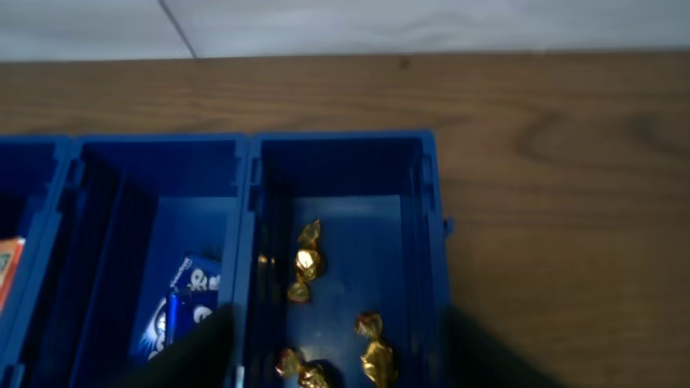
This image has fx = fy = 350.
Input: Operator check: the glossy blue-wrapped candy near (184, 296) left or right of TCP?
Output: left
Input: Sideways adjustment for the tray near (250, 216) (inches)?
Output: 1.9 inches left
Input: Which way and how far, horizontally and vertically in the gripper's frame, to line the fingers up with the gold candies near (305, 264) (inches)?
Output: 1.1 inches left, 3.0 inches down
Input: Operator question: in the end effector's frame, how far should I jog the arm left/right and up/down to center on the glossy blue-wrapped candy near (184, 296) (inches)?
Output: 3.7 inches left, 3.0 inches down
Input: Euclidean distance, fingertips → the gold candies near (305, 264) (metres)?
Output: 0.137 metres
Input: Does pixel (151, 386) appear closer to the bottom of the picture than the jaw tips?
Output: yes
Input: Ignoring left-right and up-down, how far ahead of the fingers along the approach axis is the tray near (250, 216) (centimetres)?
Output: 7.7 centimetres
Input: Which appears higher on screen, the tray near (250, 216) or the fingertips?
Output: the tray near (250, 216)
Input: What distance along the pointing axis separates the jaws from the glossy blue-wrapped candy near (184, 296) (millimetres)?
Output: 79 millimetres
